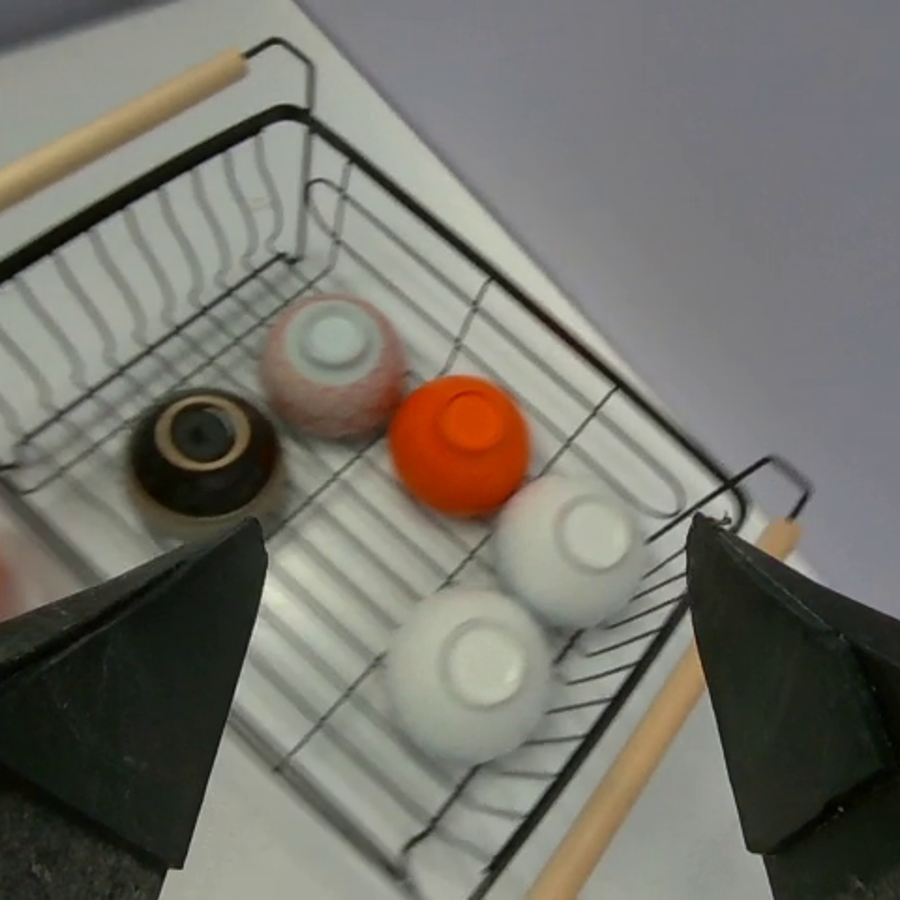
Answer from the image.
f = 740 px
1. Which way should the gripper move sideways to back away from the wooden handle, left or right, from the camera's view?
Right
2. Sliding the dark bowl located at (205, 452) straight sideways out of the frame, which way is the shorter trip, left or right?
Left
